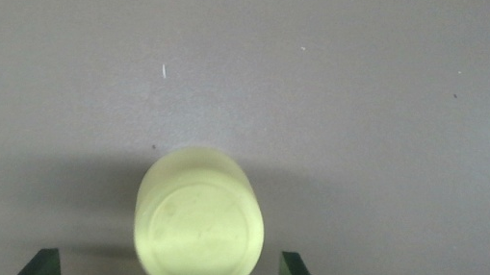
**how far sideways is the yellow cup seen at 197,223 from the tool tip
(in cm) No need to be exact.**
1 to the right

